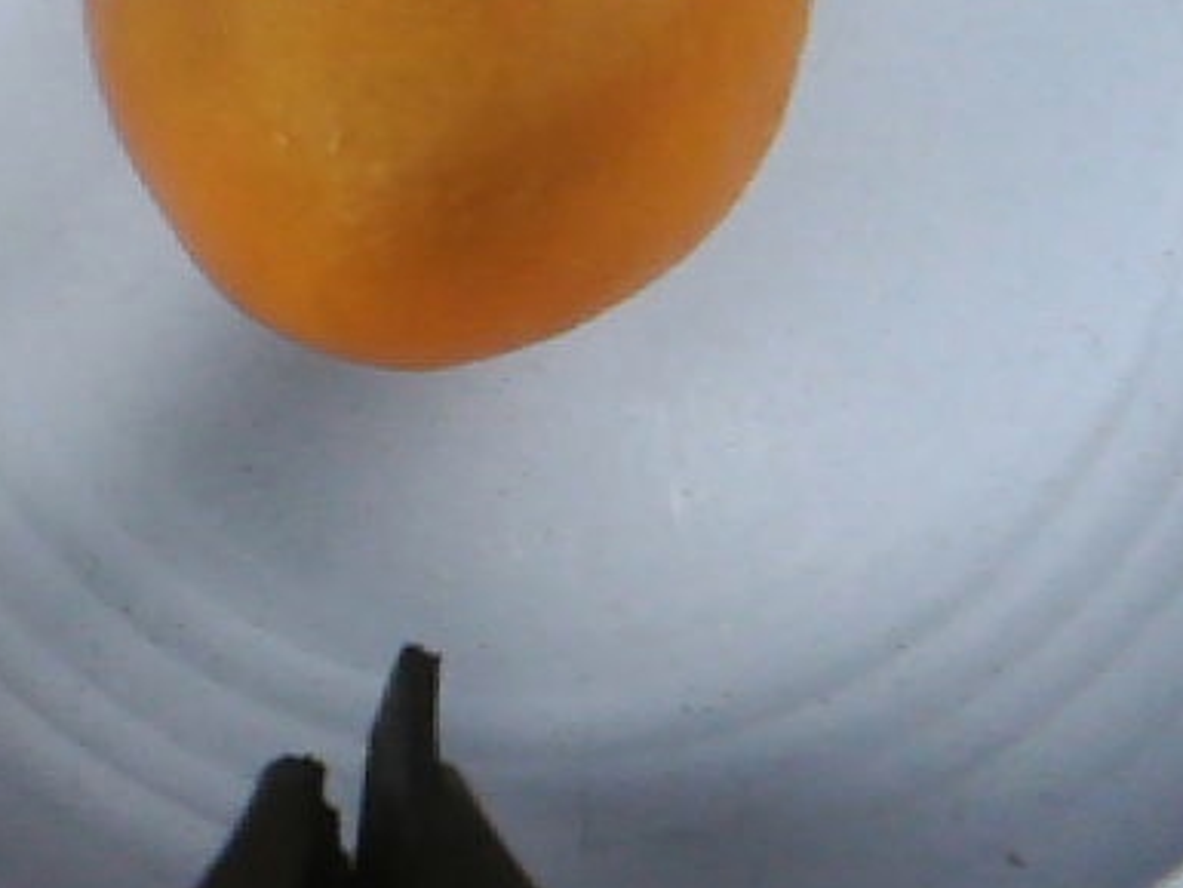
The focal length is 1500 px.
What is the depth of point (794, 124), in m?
0.190
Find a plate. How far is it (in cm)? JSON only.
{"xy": [883, 591], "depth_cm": 18.9}
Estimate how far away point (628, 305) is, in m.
0.191
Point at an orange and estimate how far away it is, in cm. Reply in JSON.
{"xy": [431, 106], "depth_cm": 13.3}
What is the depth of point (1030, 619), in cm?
18.7
